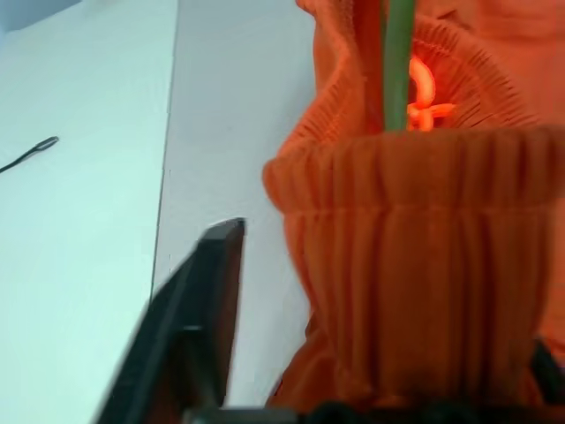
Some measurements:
Relative to the surface at (529, 86), the surface at (57, 215) is further back by 142 millimeters.
Relative to the surface at (206, 240), the surface at (152, 49) is further back by 376 millimeters.
Relative to the surface at (422, 177), the surface at (34, 370) is further back by 212 millimeters.
In the real scene, the surface at (161, 180) and the surface at (57, 215) are separated by 130 millimeters, point to point.
